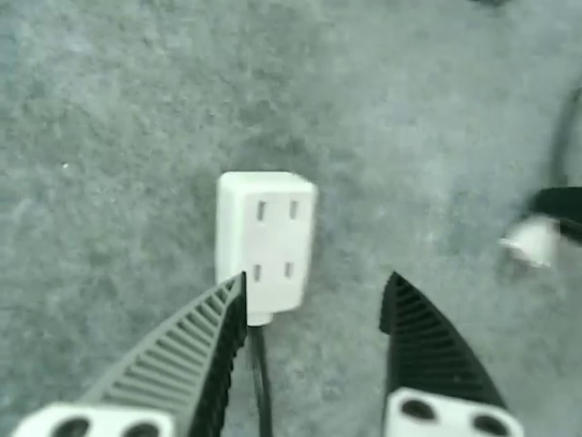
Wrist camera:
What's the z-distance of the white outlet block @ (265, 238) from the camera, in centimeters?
14 centimeters
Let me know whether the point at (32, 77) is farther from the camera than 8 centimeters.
Yes
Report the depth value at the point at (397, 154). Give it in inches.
7 inches
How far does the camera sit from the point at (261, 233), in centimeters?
14 centimeters
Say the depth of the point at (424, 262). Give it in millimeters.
199 millimeters
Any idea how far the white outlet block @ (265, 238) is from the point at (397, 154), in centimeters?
8 centimeters
